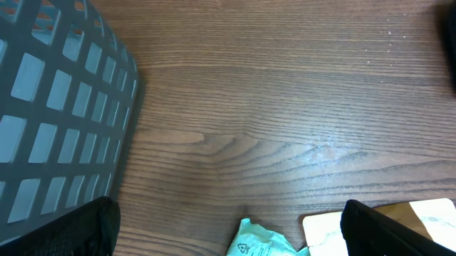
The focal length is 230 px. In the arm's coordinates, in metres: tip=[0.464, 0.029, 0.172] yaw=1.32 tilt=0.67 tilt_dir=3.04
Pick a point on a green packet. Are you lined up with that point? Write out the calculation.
Green packet: at (257, 242)
Going straight down, the gripper lands at: (245, 188)
Gap right in the image ~ 0.012 m
Gap up in the image ~ -0.052 m
Image right, in the arm's axes = (cos(yaw), sin(yaw)) = (cos(1.32), sin(1.32)) = (0.248, 0.969)
Image up, in the arm's axes = (-sin(yaw), cos(yaw)) = (-0.969, 0.248)
Move = gap right * image right + gap up * image up = 0.012 * (0.248, 0.969) + (-0.052) * (-0.969, 0.248) = (0.053, -0.001) m
Target = tip + move = (0.464, 0.029) + (0.053, -0.001) = (0.517, 0.028) m
Length of the move = sqrt(0.053**2 + (-0.001)**2) = 0.053 m
Lined up (within 0.02 m)? 0.053 >= 0.02, so no
